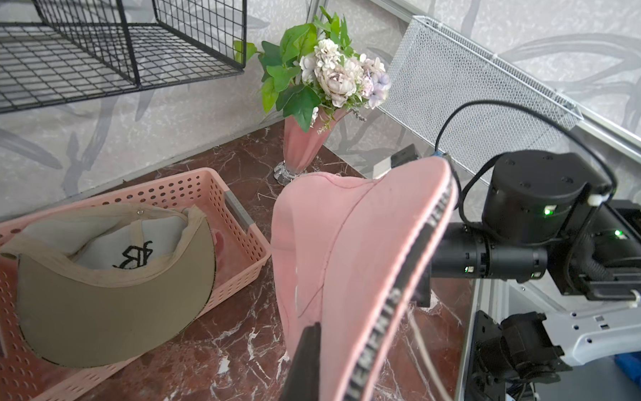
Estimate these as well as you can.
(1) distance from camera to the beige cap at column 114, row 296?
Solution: 0.273 m
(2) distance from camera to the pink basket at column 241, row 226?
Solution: 0.431 m
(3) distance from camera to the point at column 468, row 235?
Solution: 0.240 m
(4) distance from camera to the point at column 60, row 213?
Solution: 0.331 m
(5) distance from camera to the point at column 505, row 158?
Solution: 0.203 m
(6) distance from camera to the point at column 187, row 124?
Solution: 0.566 m
